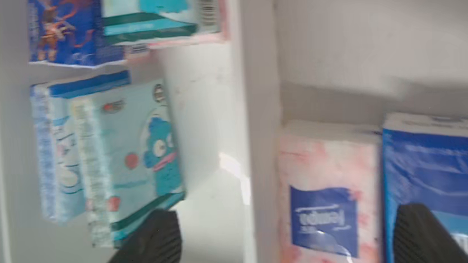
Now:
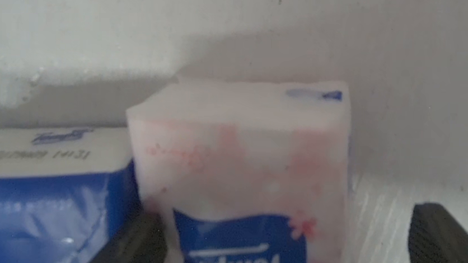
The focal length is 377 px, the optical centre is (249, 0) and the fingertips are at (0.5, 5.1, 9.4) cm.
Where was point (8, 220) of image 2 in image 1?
[443, 159]
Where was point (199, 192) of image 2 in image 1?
out of view
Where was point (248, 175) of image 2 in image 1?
out of view
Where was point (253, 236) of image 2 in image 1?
out of view
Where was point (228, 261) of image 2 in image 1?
out of view
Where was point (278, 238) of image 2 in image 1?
out of view
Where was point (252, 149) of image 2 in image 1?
out of view
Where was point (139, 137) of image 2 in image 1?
out of view
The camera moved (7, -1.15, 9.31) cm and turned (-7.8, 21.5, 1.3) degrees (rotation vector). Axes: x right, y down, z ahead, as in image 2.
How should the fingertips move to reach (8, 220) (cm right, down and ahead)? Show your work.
Match in image 1: (443, 159)
Lens distortion: small
Corrected for the turn = (443, 159) rotated by (7.8, -21.5, -1.3) degrees = (285, 86)
Shift in x = 285 − 8 = 277 px
Pixels from centre = 285 − 249 = 36 px
Depth = (focal length × move right − pixels from centre × move ahead) / shift = (377 × 7 − 36 × 9.31) / 277 = (2639 − 335.16) / 277 = 2303.84 / 277 = 8.3 cm
Right of the camera ≈ -5.4 cm
Down from the camera ≈ 4.5 cm
From the fingertips = (right, down, depth) − fingertips = (-5.4, 4.5, 8.3) − (0.5, 5.1, 9.4) = (-5.9, -0.6, -1.1) cm
Would closing now pinch that exact spot? no
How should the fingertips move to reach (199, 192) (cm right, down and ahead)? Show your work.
Match in image 1: out of view, so can't triangulate
Estimated depth ≈ 8.6 cm
Right of the camera ≈ -1.2 cm
Down from the camera ≈ 4.1 cm
From the fingertips = (right, down, depth) − fingertips = (-1.2, 4.1, 8.6) − (0.5, 5.1, 9.4) = (-1.7, -1.0, -0.8) cm
Would closing now pinch that exact spot? maybe
